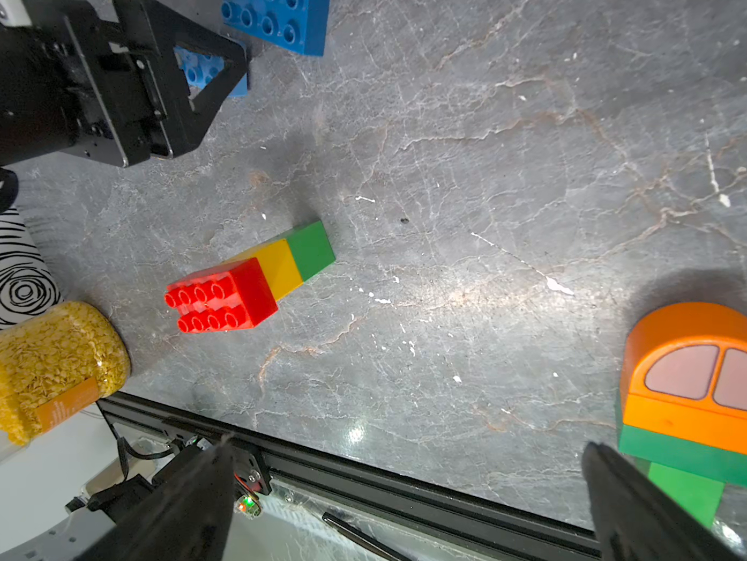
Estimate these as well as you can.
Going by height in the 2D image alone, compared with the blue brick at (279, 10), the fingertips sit lower.
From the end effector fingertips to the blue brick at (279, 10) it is 22.7 cm.
